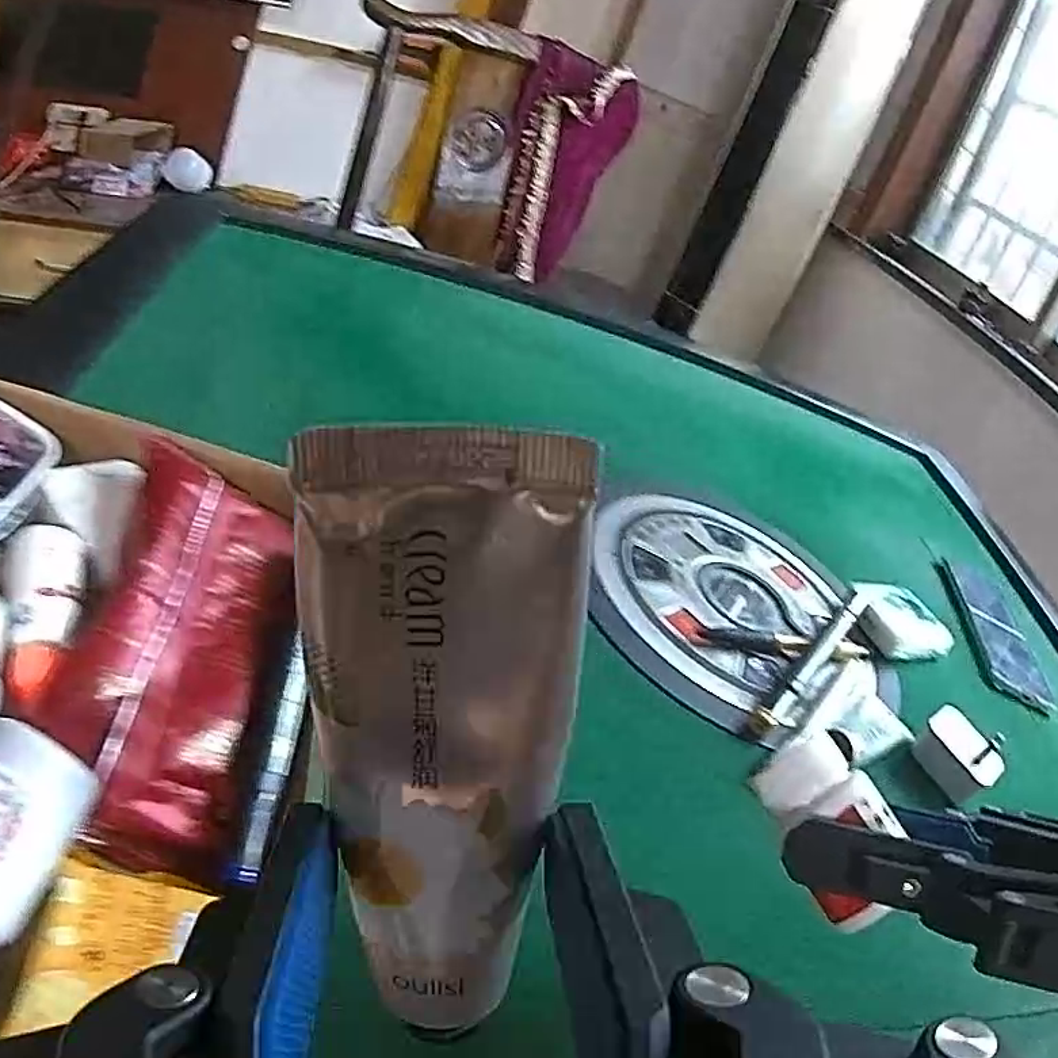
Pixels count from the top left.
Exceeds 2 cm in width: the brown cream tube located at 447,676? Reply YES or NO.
YES.

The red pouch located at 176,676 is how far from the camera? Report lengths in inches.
9.9 in.

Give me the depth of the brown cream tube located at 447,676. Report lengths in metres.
0.102 m.

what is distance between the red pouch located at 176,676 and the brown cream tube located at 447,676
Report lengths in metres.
0.172 m.

